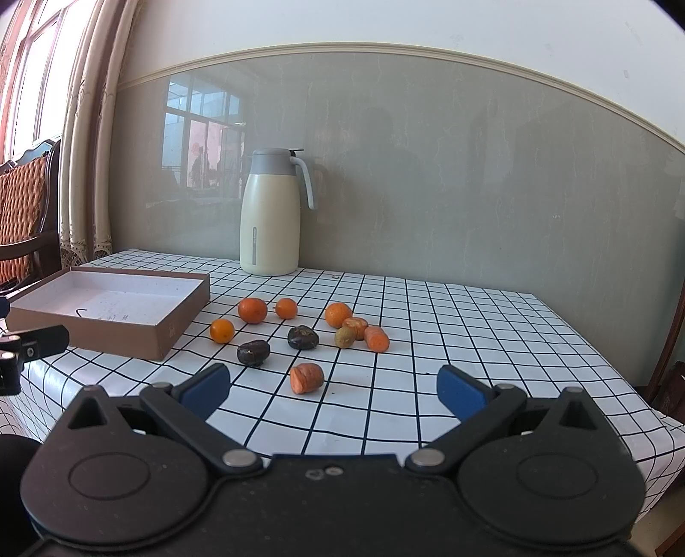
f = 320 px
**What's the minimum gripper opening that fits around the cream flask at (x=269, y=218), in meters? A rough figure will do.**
Somewhere near 0.13 meters.

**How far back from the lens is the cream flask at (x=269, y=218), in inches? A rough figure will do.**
The camera is 25 inches from the cream flask at (x=269, y=218).

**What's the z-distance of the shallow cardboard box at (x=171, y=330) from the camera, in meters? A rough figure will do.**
Roughly 0.36 meters from the viewpoint.

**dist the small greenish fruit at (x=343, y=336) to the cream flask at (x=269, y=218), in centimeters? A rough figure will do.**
Around 35 centimeters, point to point.

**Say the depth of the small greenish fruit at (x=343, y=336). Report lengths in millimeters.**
Roughly 406 millimeters.

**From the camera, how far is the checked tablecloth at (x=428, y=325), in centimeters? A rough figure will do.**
It's about 50 centimeters away.

